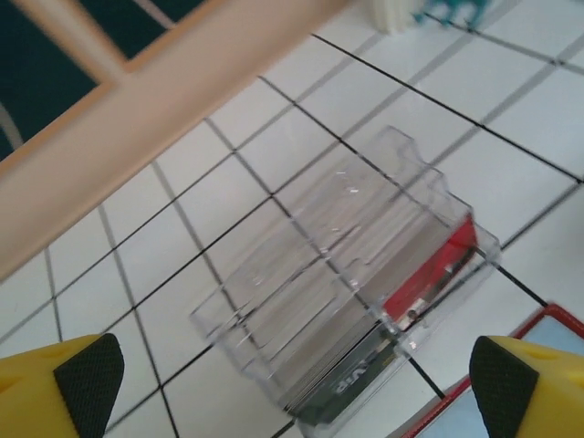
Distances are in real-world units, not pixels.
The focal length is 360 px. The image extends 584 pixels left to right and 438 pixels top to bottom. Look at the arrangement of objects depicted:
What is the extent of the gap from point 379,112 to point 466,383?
11.18 inches

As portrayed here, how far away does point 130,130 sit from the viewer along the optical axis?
50.7cm

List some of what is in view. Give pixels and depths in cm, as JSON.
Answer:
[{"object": "holder", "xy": [330, 290], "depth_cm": 32.5}]

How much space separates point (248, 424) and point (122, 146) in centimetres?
40.7

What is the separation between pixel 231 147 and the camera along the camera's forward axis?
1.549 ft

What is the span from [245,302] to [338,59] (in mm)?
337

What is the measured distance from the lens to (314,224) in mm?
367

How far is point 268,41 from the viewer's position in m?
0.526

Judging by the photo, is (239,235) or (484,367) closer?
(484,367)

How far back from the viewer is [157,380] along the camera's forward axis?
346mm

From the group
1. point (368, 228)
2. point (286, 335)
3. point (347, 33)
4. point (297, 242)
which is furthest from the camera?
point (347, 33)

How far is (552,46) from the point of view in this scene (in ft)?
1.192

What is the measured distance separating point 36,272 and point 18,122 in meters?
0.203

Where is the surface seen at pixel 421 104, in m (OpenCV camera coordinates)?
(0.142, -0.127, 0.390)

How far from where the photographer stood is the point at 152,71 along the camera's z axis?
47.5 centimetres

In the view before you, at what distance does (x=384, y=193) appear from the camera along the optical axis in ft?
1.157

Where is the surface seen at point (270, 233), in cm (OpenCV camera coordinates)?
(-2.1, 1.3, 38.2)

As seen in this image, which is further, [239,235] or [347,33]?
[347,33]
